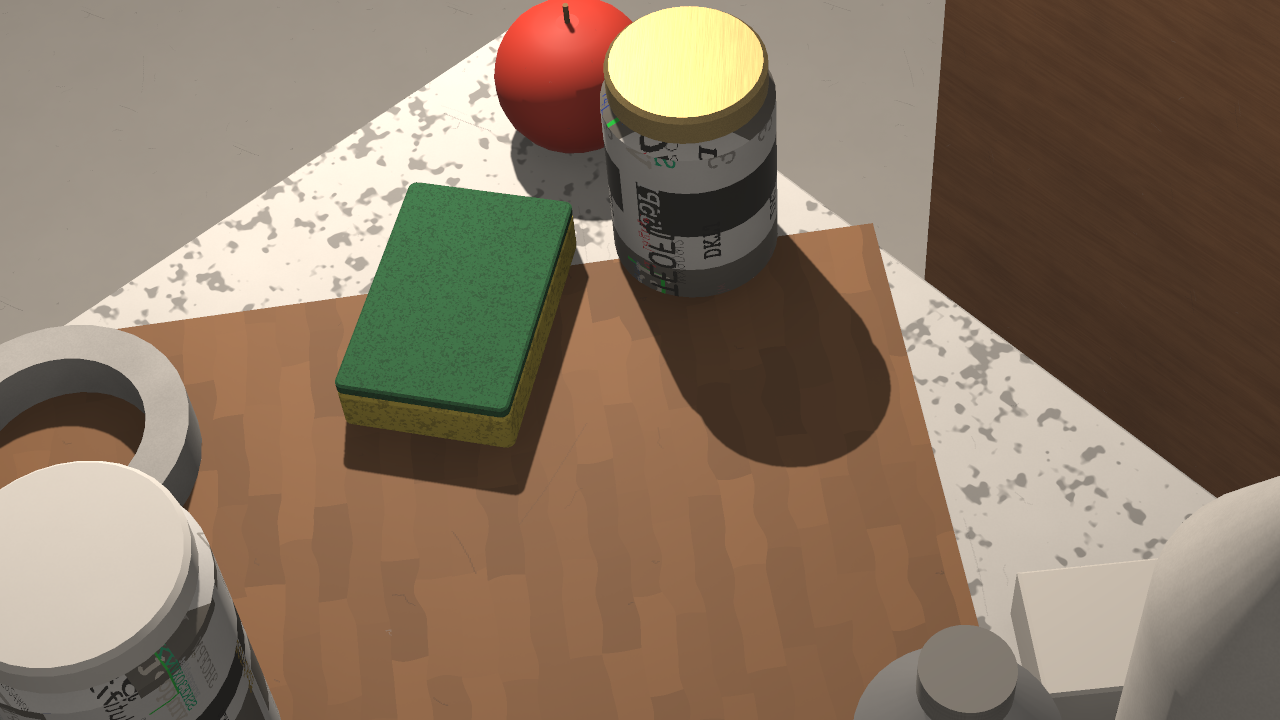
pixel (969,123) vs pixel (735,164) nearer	pixel (735,164)
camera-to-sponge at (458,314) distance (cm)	88.9
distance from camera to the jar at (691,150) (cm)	84.6
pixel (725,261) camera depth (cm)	90.0
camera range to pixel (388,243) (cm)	91.5
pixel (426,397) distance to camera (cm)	86.4
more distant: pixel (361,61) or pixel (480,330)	pixel (361,61)
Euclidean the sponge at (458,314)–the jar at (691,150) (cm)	12.4
